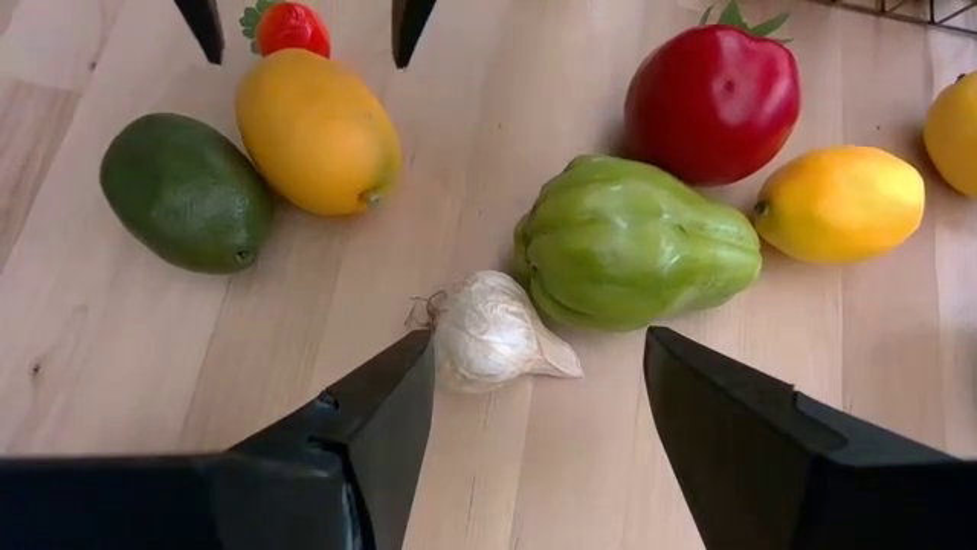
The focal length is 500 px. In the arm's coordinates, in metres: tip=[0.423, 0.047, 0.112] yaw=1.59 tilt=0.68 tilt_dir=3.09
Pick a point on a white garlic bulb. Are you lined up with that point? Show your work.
White garlic bulb: at (489, 329)
Where the gripper would land if lowered straight down: (499, 400)
Offset right in the picture ≈ -0.008 m
Offset up in the picture ≈ 0.022 m
Picture right, in the arm's axes = (cos(yaw), sin(yaw)) = (cos(1.59), sin(1.59)) = (-0.019, 1.000)
Picture up, in the arm's axes = (-sin(yaw), cos(yaw)) = (-1.000, -0.019)
Move = offset right × picture right + offset up × picture up = -0.008 × (-0.019, 1.000) + 0.022 × (-1.000, -0.019) = (-0.022, -0.008) m
New position = tip + move = (0.423, 0.047) + (-0.022, -0.008) = (0.401, 0.039) m
Length of the move = √((-0.022)² + (-0.008)²) = 0.023 m
Lined up (within 0.02 m)? 0.023 ≥ 0.02, so no
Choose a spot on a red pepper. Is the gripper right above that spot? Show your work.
Red pepper: at (710, 100)
Where the gripper would land if lowered straight down: (499, 400)
Offset right in the picture ≈ 0.078 m
Offset up in the picture ≈ 0.111 m
Picture right, in the arm's axes = (cos(yaw), sin(yaw)) = (cos(1.59), sin(1.59)) = (-0.019, 1.000)
Picture up, in the arm's axes = (-sin(yaw), cos(yaw)) = (-1.000, -0.019)
Move = offset right × picture right + offset up × picture up = 0.078 × (-0.019, 1.000) + 0.111 × (-1.000, -0.019) = (-0.112, 0.076) m
New position = tip + move = (0.423, 0.047) + (-0.112, 0.076) = (0.311, 0.123) m
Length of the move = √((-0.112)² + 0.076²) = 0.135 m
Lined up (within 0.02 m)? 0.135 ≥ 0.02, so no
